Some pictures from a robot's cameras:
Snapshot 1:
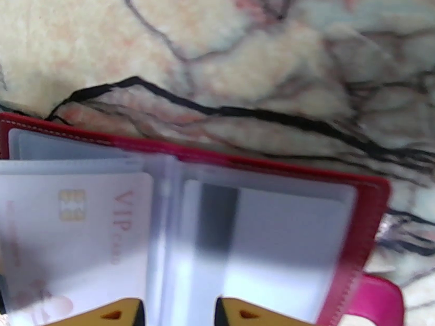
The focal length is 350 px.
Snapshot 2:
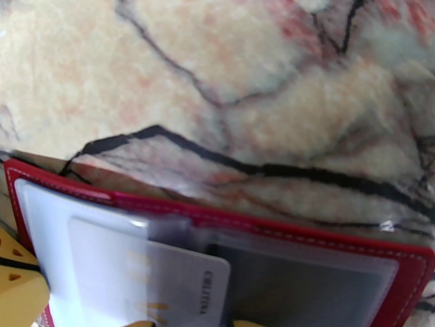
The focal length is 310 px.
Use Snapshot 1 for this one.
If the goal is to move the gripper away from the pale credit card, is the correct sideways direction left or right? right
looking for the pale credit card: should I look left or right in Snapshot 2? left
